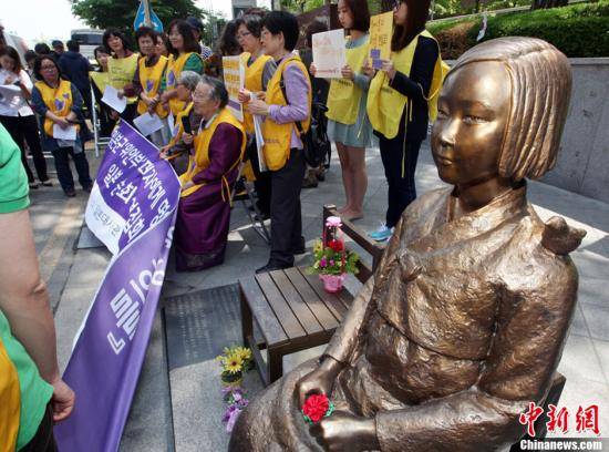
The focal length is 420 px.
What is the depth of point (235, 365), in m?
2.535
